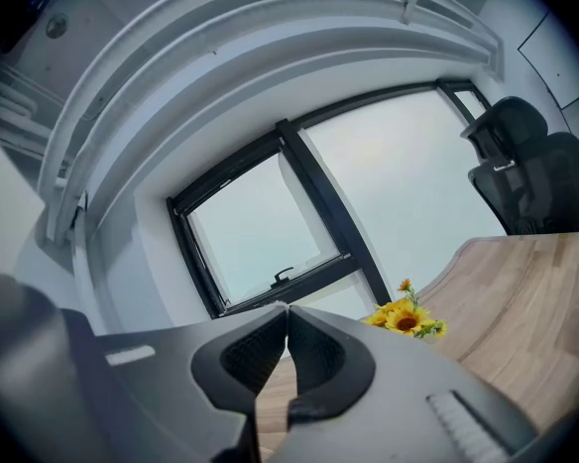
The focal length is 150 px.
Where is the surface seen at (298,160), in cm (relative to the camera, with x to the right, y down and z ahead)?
(5.0, -38.1, 75.2)

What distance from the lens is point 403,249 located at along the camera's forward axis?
2.349 feet

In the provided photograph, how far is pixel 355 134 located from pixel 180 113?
1.03 meters

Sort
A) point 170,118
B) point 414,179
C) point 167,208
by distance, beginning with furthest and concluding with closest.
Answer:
point 167,208
point 414,179
point 170,118

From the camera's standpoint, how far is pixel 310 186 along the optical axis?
767 mm

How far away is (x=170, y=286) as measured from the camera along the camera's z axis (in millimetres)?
626

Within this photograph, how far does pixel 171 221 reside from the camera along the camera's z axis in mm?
838

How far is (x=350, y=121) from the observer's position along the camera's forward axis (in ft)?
2.60

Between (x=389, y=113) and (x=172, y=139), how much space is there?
1355 millimetres

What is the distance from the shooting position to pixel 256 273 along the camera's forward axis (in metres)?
0.86

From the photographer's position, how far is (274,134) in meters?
0.81

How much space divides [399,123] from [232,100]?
103.5cm

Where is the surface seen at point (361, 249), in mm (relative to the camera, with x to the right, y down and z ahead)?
(348, 87, 682)

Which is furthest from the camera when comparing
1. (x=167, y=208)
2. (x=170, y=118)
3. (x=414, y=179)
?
(x=167, y=208)

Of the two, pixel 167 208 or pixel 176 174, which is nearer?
pixel 176 174

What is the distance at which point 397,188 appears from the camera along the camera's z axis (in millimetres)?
736

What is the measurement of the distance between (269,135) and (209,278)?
3.135 feet

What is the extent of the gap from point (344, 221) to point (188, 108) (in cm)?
104.3

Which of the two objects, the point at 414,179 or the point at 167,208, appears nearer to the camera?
the point at 414,179

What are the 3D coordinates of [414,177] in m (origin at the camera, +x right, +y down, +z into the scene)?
(0.757, -0.322, 0.718)

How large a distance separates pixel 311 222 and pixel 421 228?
655mm

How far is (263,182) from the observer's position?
85.7 cm
